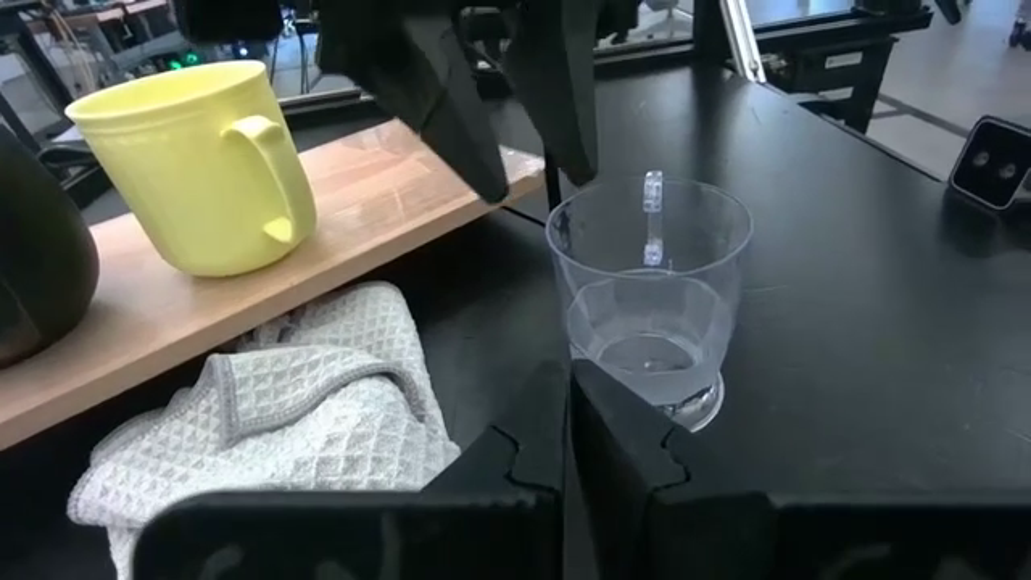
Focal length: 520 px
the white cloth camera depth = 21.9 cm
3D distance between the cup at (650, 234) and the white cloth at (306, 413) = 16.7 cm
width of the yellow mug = 8.2 cm
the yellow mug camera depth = 22.5 cm
